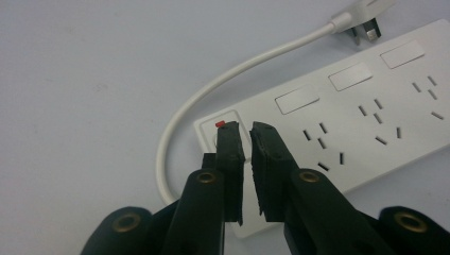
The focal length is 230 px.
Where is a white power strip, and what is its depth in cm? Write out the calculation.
Pixel: (366, 122)
Edges: (318, 70), (364, 181)
Apparent size = sqrt((364 - 318)^2 + (181 - 70)^2) = 120 px
Real size ≈ 8.3 cm
Depth = focal length * real size / apparent size = 230 * 8.3 / 120 = 15.9 cm
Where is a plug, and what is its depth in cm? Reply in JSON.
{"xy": [359, 21], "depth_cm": 18.0}
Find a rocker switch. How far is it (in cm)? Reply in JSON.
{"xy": [296, 100], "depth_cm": 16.5}
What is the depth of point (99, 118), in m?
0.198
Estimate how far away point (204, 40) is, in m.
0.216
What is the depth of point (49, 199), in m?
0.180
